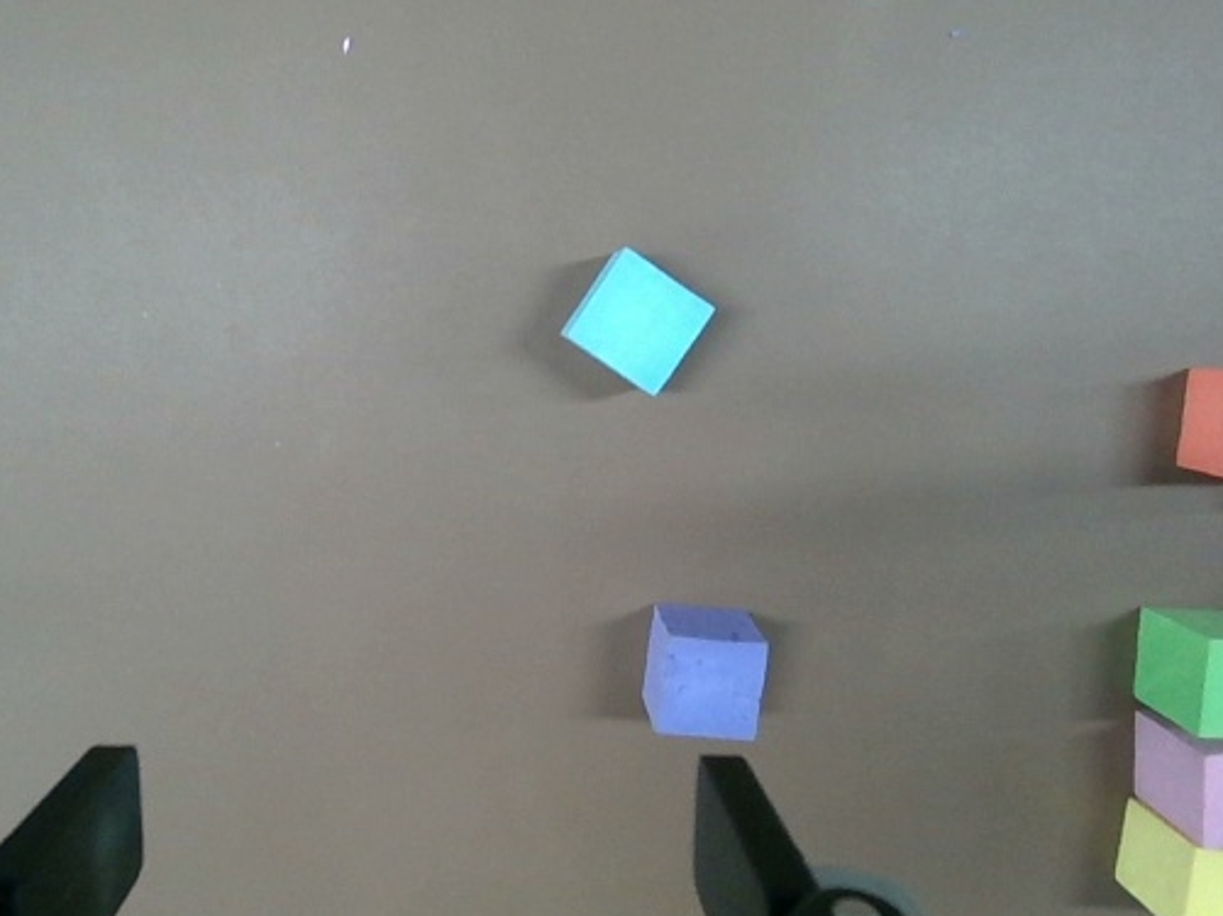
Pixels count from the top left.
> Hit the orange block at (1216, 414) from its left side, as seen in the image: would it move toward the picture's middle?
No
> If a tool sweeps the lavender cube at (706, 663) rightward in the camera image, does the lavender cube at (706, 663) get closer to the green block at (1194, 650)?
Yes
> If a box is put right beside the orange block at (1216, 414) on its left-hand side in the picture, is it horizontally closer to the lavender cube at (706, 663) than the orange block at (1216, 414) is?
Yes
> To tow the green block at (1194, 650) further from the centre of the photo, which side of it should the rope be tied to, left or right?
Right
